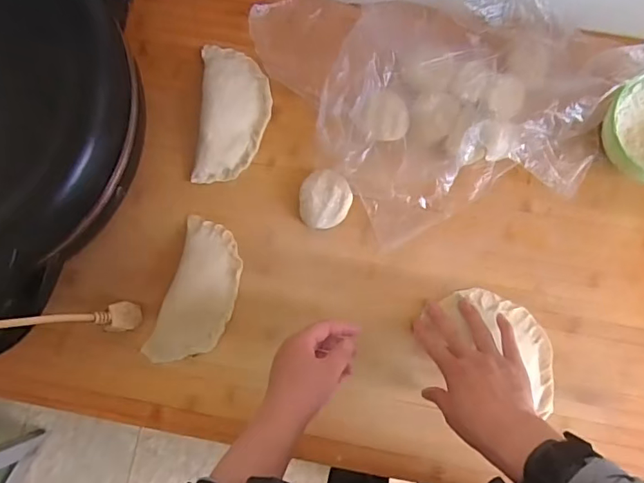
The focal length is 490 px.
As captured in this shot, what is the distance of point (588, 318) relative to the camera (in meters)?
0.554

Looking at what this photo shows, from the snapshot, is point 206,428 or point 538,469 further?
point 206,428

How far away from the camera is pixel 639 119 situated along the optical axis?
550mm

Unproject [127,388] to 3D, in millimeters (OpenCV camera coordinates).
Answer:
(-223, 169, 572)

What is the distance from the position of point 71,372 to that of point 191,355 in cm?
14.4

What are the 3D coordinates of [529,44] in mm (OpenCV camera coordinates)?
(246, -234, 576)

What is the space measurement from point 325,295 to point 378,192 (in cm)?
13.3

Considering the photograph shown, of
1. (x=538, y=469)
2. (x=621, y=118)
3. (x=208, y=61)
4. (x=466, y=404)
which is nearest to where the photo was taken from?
(x=538, y=469)

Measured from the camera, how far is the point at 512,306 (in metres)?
0.556

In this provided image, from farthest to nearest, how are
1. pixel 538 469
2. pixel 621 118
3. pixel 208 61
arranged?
1. pixel 208 61
2. pixel 621 118
3. pixel 538 469

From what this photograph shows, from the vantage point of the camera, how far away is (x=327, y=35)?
609mm

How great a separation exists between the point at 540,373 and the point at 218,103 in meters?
0.482

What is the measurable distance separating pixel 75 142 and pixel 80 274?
16.0 centimetres

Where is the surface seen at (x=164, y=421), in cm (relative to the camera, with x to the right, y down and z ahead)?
(-17.7, 20.3, 56.1)

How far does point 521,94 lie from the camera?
56.3 cm

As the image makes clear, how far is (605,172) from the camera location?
22.61 inches

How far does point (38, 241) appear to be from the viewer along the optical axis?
0.487m

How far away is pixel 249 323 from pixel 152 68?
33.9cm

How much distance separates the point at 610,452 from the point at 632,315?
0.501 ft

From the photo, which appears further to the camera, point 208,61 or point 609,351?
point 208,61

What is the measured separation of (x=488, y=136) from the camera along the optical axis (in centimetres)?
53.7

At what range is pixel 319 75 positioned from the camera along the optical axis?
0.593m
